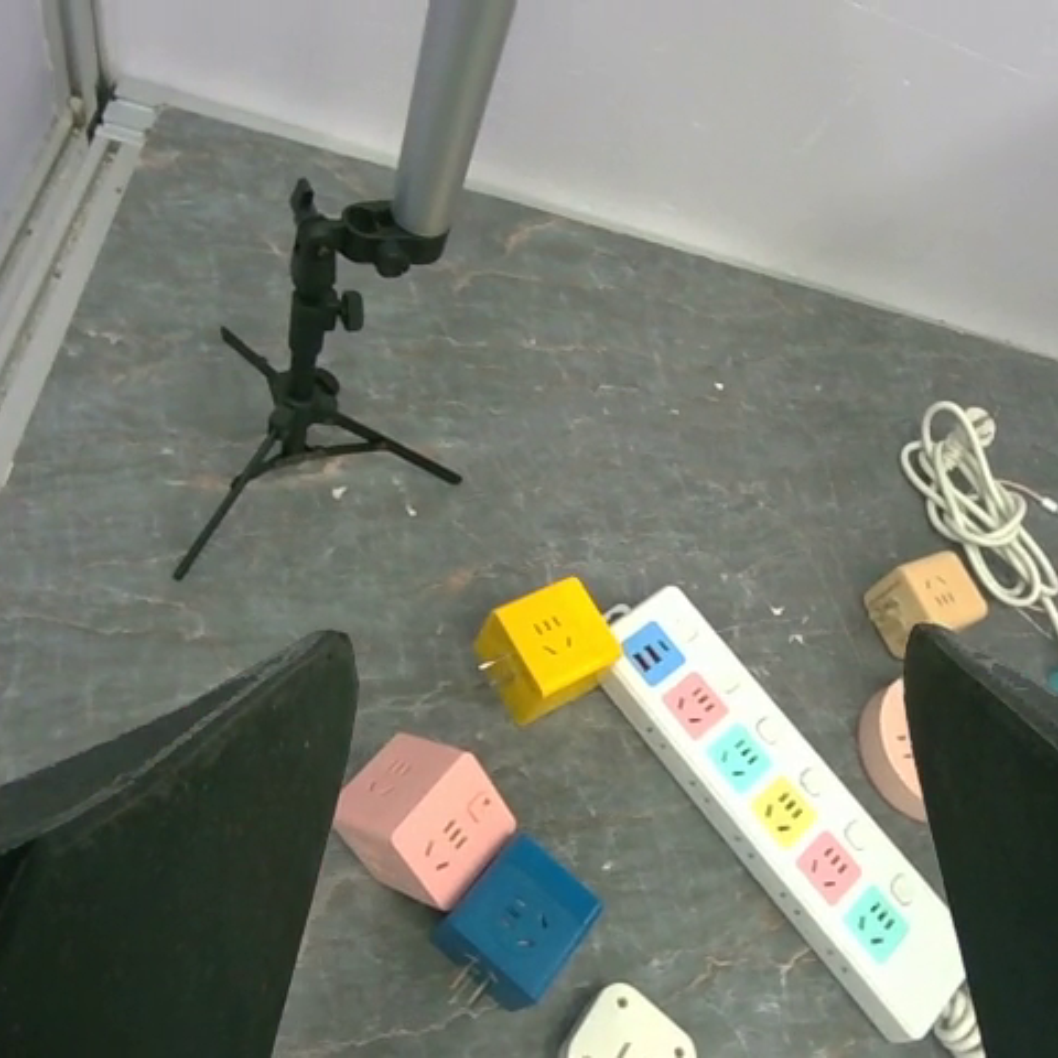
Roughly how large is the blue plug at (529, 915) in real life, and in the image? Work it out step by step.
Actual size ~ 6.4 cm
Opposite edges: (477, 973), (567, 873)
Size in pixels = sqrt((567 - 477)**2 + (973 - 873)**2) = 135 px
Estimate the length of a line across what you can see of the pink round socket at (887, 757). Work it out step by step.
Actual size ~ 7.7 cm
Opposite edges: (876, 695), (897, 809)
Size in pixels = sqrt((897 - 876)**2 + (809 - 695)**2) = 116 px
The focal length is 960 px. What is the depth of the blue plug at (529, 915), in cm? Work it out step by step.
Depth = focal length * actual size / size in pixels = 960 * 6.4 / 135 = 45.5 cm
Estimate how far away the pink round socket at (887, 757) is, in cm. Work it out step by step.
Depth = focal length * actual size / size in pixels = 960 * 7.7 / 116 = 63.7 cm
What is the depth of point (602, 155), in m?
0.798
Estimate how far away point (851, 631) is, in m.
0.706
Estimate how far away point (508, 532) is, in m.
0.643
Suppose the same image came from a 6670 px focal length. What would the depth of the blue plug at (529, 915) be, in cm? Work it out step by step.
Depth = focal length * actual size / size in pixels = 6670 * 6.4 / 135 = 316.2 cm
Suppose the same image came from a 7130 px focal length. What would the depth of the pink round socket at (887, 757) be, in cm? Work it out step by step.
Depth = focal length * actual size / size in pixels = 7130 * 7.7 / 116 = 473.3 cm
